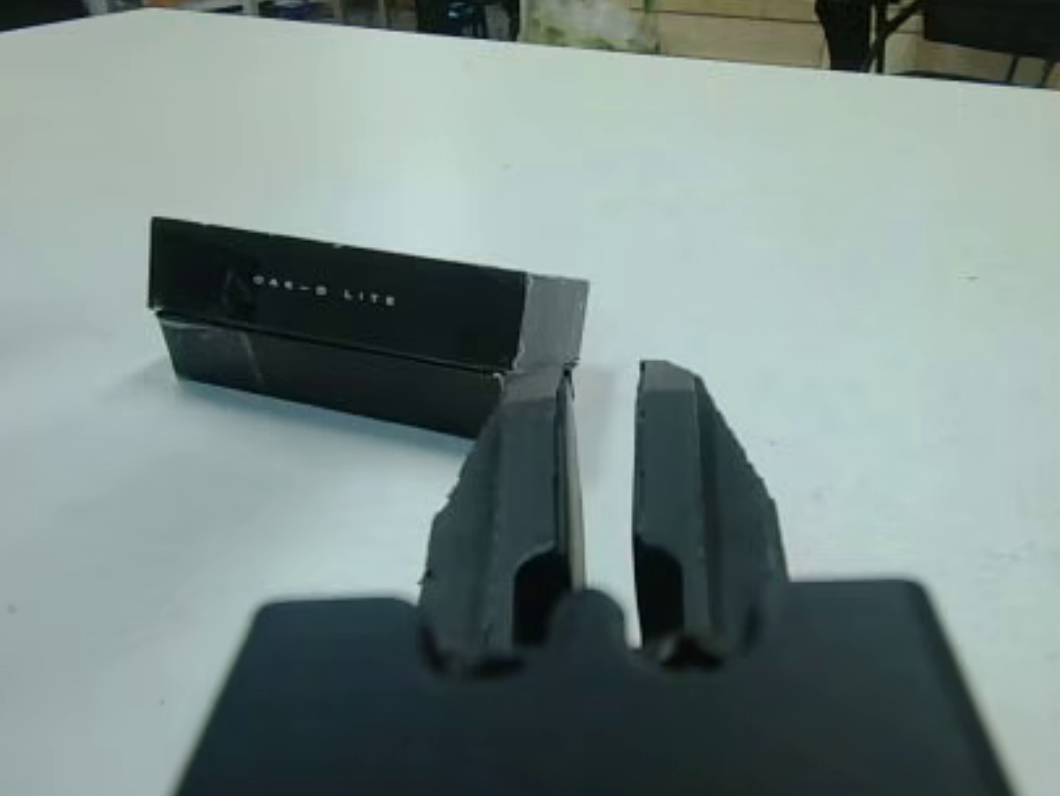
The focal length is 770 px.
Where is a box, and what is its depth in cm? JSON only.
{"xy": [387, 335], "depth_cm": 20.9}
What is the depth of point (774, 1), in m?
2.49
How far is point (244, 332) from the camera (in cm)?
22.2
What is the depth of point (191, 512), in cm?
18.9
